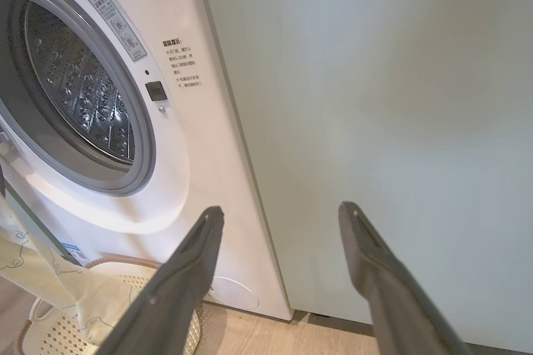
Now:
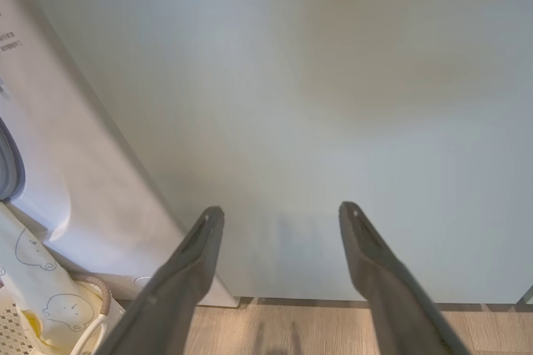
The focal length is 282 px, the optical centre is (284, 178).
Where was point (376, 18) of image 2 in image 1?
[463, 93]
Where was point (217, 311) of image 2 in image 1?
[270, 322]
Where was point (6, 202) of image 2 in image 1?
[128, 195]
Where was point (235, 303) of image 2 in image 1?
[289, 316]
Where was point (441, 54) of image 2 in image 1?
[511, 122]
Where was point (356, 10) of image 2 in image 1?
[449, 87]
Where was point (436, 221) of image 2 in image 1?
[496, 260]
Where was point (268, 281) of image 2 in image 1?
[327, 298]
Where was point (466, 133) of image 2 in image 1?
[528, 184]
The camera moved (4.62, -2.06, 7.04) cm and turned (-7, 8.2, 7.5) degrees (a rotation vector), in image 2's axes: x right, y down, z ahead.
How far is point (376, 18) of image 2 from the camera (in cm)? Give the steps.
Same point in image 1: (463, 93)
Lens distortion: small
With the camera's turn undone = (463, 93) rotated by (7, -8.2, -7.5) degrees = (404, 42)
Parallax in x = 404 − 376 = 28 px
Pixels from centre = 404 − 284 = 120 px
Depth = (focal length × move right − pixels from centre × move ahead) / parallax = (282 × 4.62 − 120 × 7.04) / 28 = (1302.84 − 844.8) / 28 = 458.04 / 28 = 16.4 cm
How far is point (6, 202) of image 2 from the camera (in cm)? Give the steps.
Same point in image 1: (128, 195)
Lens distortion: too large to triangulate
Estimated depth ≈ 37.7 cm
